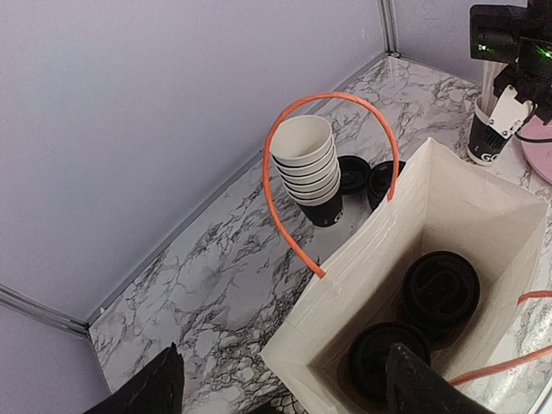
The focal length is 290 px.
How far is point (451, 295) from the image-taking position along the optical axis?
0.845ft

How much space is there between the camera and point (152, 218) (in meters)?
0.59

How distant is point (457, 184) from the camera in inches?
8.60

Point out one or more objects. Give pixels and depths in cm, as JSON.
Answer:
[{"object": "paper bag", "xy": [371, 250], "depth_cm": 22.2}]

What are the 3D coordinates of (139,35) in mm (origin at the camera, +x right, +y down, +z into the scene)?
(-237, -295, 384)

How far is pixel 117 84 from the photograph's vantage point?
408 millimetres

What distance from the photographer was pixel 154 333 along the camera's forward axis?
1.665ft

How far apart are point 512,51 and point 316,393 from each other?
1.314ft

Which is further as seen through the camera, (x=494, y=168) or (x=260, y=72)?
(x=260, y=72)

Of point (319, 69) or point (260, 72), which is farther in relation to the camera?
point (319, 69)

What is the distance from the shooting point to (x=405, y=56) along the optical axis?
2.524 ft

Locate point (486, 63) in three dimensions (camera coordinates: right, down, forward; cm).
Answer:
(32.3, -23.5, 33.7)

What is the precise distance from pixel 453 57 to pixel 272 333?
2.696ft

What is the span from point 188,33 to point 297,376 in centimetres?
53.3

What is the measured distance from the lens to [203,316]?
1.622 ft

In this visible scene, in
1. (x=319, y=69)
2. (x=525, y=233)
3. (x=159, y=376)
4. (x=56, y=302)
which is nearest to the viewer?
(x=159, y=376)

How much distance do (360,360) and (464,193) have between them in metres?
0.18

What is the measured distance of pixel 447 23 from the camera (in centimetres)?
57.0
